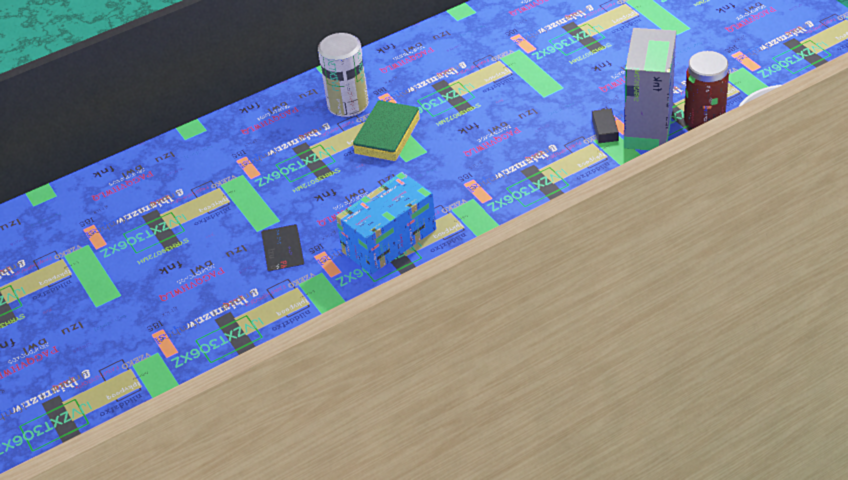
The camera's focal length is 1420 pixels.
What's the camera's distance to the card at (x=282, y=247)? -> Approximately 2.06 meters.
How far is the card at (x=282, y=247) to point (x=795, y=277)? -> roughly 0.73 meters
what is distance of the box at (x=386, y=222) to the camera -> Depth: 1.98 meters.
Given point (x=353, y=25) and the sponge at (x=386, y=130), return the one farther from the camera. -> It would be point (x=353, y=25).
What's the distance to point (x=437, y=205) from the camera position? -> 2.10 meters from the camera.
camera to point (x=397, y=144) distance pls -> The camera is 2.17 meters from point (x=397, y=144).
